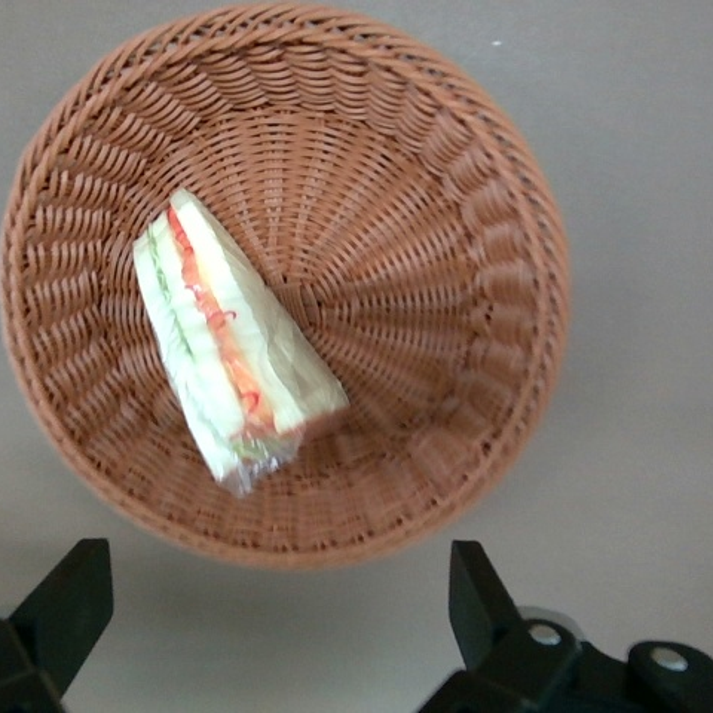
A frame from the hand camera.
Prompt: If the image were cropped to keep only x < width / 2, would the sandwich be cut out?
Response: No

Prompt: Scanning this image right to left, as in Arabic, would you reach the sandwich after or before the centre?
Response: After

